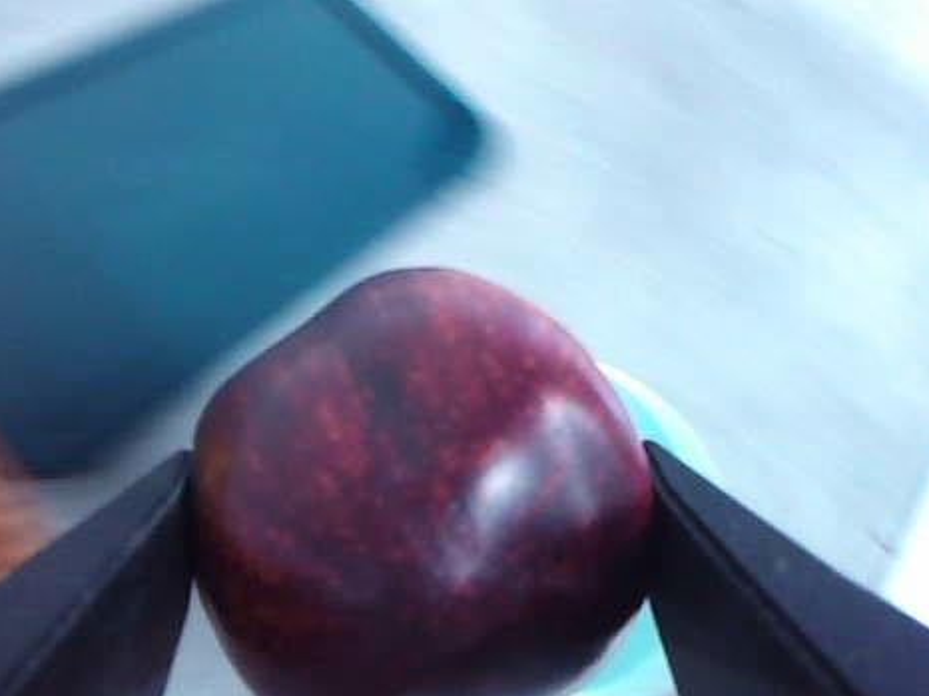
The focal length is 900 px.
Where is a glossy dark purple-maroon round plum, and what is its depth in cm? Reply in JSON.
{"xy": [421, 481], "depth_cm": 9.6}
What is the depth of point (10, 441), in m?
0.317
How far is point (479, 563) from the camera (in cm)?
9.5
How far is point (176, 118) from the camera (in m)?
0.413
